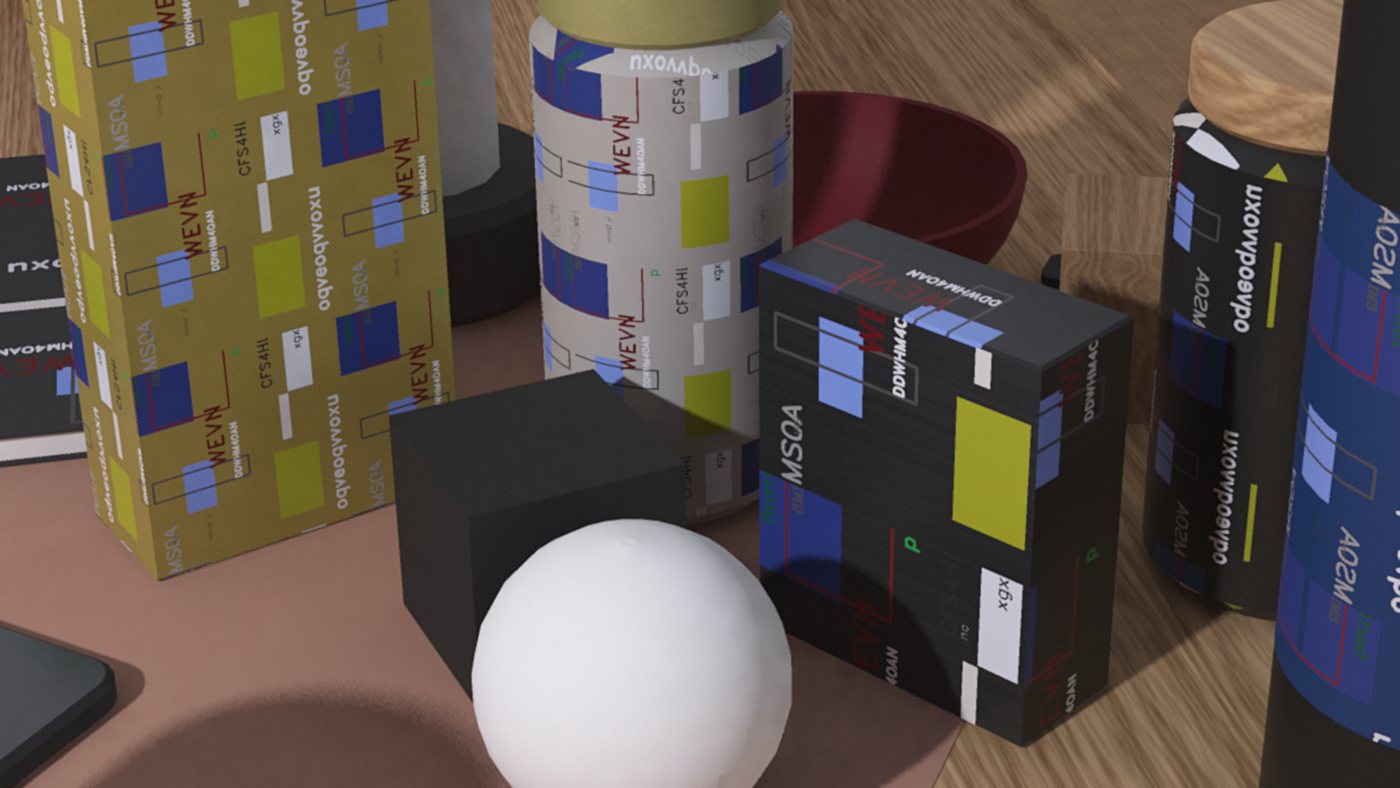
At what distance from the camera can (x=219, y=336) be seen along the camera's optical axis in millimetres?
623

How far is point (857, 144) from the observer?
811 millimetres

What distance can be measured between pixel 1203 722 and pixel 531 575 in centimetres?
16.2

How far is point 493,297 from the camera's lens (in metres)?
0.761

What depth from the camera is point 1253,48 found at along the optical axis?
1.898 feet

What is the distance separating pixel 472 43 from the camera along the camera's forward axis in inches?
29.45

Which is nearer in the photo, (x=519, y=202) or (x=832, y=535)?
(x=832, y=535)

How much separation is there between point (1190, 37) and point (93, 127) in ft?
7.663

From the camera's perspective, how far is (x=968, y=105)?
91.4 cm

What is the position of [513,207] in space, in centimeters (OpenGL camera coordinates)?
(-5.4, 5.4, -75.7)

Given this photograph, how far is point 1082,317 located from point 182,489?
0.227 metres

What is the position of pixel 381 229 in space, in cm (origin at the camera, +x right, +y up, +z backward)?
(-7.8, 4.0, -63.8)

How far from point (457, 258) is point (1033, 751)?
25.6 centimetres

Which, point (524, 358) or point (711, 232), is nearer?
point (711, 232)

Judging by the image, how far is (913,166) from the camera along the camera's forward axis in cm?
80.4

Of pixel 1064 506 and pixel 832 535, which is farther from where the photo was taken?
pixel 832 535

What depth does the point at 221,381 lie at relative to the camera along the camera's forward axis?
62.8 centimetres
